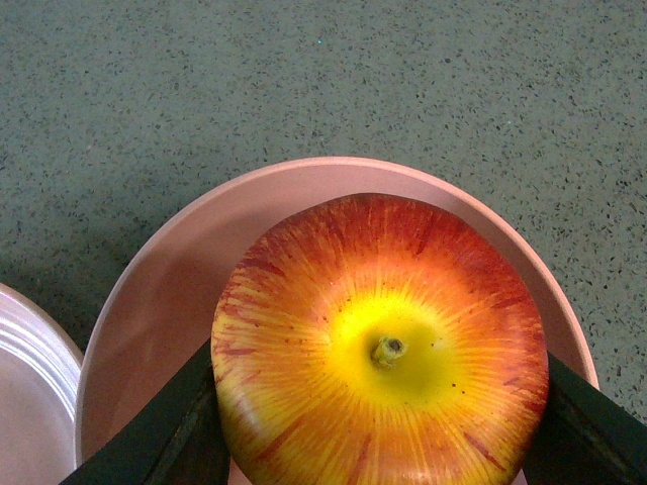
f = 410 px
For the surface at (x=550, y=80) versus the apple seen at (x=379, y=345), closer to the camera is the apple seen at (x=379, y=345).
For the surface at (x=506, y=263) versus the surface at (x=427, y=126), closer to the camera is the surface at (x=506, y=263).
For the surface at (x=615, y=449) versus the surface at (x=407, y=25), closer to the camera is the surface at (x=615, y=449).
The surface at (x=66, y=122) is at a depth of 20.5 cm.
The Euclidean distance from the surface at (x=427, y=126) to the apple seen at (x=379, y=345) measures 16.2 cm.
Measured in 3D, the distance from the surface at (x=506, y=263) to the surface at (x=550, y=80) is 19.1 cm.
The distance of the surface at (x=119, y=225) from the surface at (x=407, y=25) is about 19.4 cm.
